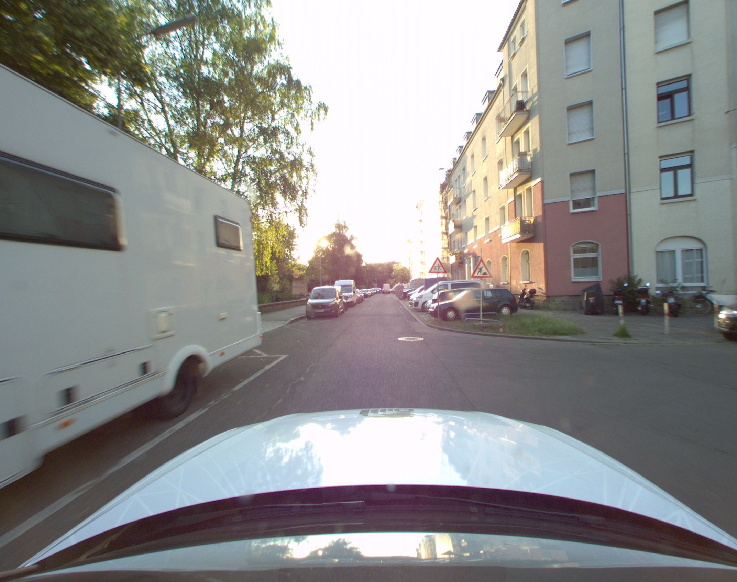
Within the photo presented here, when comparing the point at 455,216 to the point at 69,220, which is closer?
the point at 69,220

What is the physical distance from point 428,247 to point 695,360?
50290mm

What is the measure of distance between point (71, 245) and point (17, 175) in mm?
566

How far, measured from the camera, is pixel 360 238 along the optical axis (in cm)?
6509

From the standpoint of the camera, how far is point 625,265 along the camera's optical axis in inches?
604

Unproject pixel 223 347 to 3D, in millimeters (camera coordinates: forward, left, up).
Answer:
(5202, 2186, -845)

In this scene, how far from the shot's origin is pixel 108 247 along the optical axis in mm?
3176

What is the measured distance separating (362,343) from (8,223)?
761 centimetres

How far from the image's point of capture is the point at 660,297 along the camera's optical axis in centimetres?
1472

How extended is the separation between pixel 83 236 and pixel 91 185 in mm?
452

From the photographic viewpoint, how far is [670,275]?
1486cm

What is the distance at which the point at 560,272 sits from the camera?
16.9m

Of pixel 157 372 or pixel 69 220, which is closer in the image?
pixel 69 220

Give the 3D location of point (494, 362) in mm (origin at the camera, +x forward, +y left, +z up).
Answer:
(6715, -2592, -1425)

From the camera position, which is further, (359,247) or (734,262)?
(359,247)

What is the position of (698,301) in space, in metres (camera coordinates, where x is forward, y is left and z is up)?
(13.98, -14.49, -0.43)

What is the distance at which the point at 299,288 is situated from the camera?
58423mm

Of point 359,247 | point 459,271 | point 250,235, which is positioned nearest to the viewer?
point 250,235

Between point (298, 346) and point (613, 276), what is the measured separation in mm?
15311

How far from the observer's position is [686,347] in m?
7.66

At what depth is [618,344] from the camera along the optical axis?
8397mm

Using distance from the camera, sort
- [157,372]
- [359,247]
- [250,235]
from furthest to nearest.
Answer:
[359,247]
[250,235]
[157,372]

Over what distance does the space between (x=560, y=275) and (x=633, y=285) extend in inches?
121
